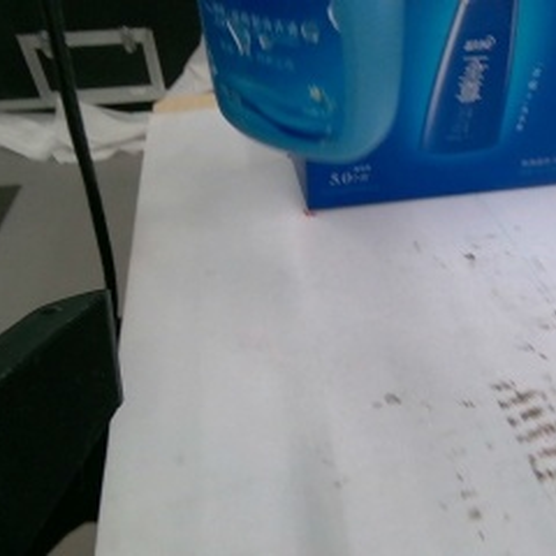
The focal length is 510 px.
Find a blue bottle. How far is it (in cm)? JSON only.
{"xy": [306, 54], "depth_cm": 17.1}
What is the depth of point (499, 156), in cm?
42.1
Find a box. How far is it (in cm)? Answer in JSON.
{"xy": [510, 61], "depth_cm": 36.3}
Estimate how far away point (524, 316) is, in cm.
34.1
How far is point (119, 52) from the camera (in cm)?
175.0
